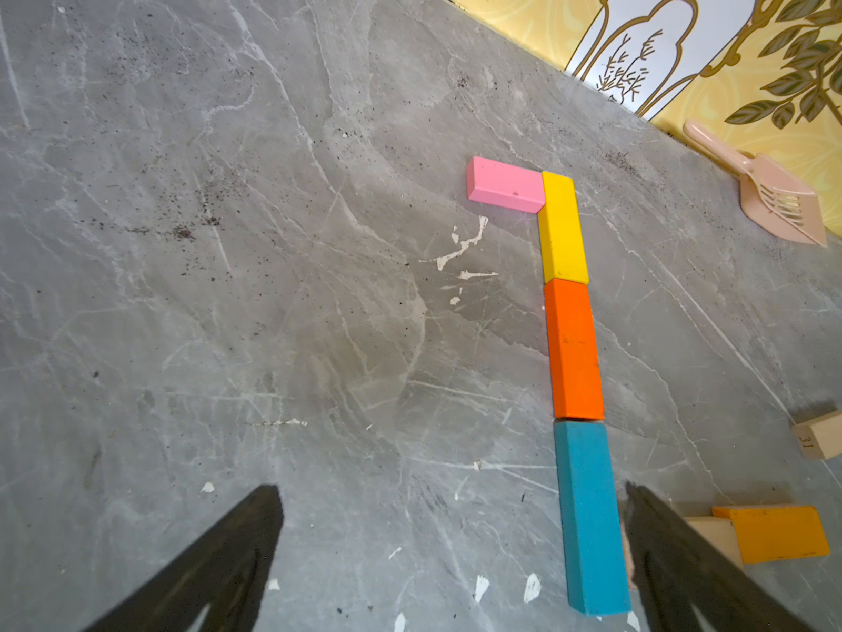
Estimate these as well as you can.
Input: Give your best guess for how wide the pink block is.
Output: 1.3 inches.
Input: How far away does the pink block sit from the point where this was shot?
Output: 10.5 inches.
